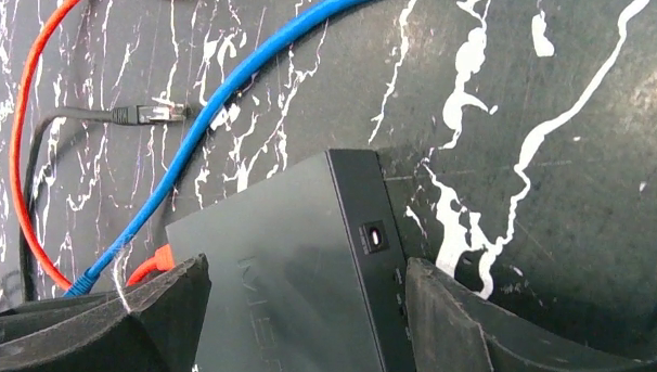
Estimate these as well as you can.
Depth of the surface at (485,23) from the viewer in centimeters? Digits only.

13.4

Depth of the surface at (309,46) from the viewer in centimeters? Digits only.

17.8

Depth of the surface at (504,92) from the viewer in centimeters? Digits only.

13.2

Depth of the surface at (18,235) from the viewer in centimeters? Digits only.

42.4

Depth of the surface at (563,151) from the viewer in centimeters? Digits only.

12.2

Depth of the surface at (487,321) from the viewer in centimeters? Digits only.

8.9

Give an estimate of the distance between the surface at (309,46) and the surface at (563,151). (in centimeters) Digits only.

9.8

